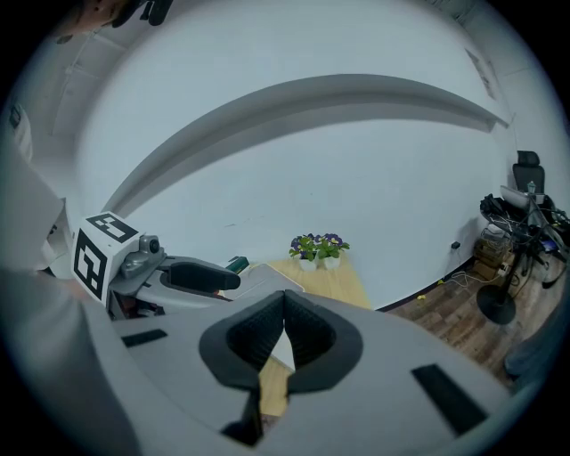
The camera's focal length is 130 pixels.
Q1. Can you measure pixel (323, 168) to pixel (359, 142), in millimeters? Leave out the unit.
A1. 224

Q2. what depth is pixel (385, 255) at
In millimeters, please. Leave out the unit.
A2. 693

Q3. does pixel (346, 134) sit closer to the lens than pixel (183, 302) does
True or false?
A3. False.

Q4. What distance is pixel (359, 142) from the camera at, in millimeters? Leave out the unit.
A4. 537

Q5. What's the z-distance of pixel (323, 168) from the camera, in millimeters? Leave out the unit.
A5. 586

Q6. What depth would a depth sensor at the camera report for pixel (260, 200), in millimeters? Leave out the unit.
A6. 650

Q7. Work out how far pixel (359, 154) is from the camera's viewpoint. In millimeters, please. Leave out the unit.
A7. 553

